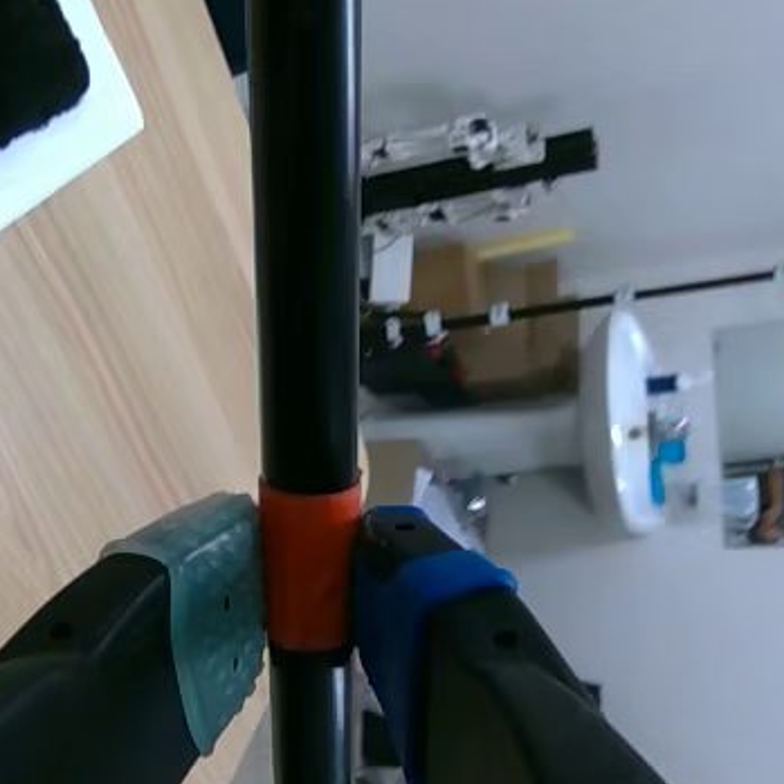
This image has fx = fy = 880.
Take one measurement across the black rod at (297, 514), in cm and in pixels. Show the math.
Actual size: about 1.2 cm
Endpoints: (259, 514), (358, 514)
Size in pixels = 358 - 259 = 99 px
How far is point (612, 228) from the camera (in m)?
2.162
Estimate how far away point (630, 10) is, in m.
1.493
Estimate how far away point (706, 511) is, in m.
2.246
